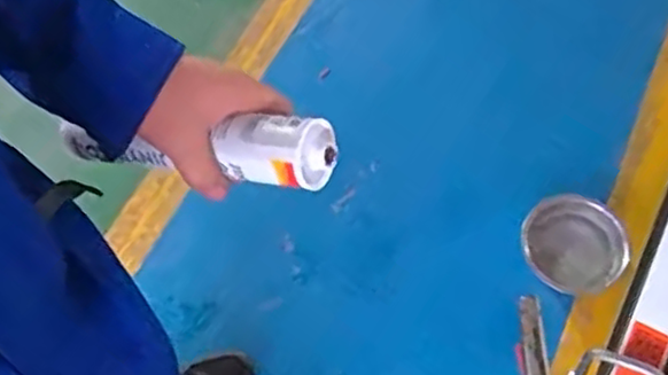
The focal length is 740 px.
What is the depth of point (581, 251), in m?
1.373
